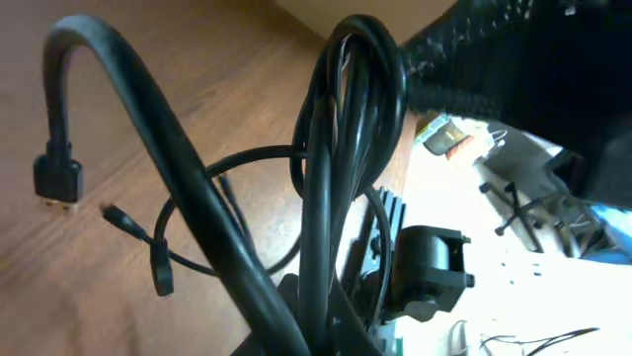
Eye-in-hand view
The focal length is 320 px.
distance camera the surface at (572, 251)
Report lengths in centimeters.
roughly 246.0 cm

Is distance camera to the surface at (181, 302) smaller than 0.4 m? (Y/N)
Y

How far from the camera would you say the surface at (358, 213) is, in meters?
roughly 0.534 m

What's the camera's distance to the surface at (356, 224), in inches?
roughly 20.4 in

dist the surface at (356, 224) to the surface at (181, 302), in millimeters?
roughly 281 mm

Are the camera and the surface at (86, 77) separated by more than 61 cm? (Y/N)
N

